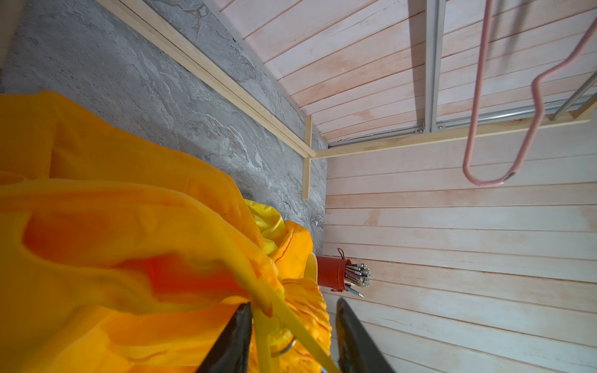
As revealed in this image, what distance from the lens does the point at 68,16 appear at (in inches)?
9.12

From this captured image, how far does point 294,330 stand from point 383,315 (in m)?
0.78

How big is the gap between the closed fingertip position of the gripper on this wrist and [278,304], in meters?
0.01

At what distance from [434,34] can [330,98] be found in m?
0.30

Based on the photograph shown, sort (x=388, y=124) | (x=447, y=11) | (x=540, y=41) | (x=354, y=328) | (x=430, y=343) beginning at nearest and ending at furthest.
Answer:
(x=354, y=328) → (x=447, y=11) → (x=540, y=41) → (x=430, y=343) → (x=388, y=124)

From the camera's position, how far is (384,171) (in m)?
0.82

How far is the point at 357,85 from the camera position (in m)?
0.61

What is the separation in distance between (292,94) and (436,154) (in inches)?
21.44

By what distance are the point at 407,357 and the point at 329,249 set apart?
398mm

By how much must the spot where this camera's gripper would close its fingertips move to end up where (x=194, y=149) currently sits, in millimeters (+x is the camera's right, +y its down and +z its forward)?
(-166, -115, 258)

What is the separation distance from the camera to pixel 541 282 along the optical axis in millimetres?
561

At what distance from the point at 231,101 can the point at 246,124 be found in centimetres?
5.7

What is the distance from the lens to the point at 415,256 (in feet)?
2.34

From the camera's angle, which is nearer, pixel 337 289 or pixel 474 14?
pixel 474 14

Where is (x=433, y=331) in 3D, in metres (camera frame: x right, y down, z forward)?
(0.436, 0.409, 0.647)

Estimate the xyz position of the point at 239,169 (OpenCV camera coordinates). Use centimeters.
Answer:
(-11.2, -4.2, 43.8)

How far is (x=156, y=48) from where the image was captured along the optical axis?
31.0 cm

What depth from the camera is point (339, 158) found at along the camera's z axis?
3.010 feet

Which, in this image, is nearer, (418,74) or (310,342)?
(310,342)

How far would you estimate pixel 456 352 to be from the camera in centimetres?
61.1

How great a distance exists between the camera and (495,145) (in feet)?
2.19

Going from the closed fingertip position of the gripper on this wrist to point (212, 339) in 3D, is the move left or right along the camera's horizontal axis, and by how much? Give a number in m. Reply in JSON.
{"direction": "left", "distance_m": 0.063}

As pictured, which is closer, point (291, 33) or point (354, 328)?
point (354, 328)

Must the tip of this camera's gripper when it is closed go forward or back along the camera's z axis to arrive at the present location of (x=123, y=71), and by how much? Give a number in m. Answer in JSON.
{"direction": "forward", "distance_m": 0.178}

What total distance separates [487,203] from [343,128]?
0.51 meters

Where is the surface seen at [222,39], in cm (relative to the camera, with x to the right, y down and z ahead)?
(-14.1, -28.3, 41.7)

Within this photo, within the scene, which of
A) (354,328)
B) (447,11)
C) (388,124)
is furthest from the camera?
(388,124)
